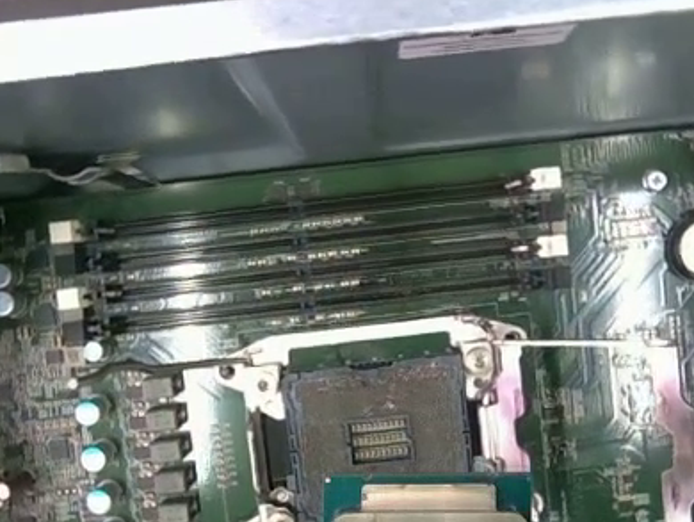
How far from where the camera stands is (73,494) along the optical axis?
0.236m

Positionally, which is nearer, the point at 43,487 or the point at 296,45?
the point at 296,45

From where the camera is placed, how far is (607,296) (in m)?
0.229

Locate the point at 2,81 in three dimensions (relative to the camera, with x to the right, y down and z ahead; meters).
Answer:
(-0.040, -0.021, 0.085)

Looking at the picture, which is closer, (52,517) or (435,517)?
(435,517)

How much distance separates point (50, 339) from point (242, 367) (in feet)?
0.212

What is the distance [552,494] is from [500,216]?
3.73 inches

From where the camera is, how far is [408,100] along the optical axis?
0.166 m

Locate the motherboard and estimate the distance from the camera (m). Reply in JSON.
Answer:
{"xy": [620, 266], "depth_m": 0.229}

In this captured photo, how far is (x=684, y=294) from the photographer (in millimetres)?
228

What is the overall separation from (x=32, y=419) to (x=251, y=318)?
0.267ft

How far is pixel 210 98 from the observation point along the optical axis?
0.150m

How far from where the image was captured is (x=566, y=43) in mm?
129

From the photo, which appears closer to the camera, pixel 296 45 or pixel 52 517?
pixel 296 45

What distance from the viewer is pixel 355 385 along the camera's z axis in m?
0.230

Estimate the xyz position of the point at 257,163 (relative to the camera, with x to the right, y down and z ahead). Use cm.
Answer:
(-2.8, -3.1, 22.9)

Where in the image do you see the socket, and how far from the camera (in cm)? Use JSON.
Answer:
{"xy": [378, 435], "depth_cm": 23.0}

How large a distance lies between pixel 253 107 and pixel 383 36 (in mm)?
79

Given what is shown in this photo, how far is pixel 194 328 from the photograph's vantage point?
0.234 meters
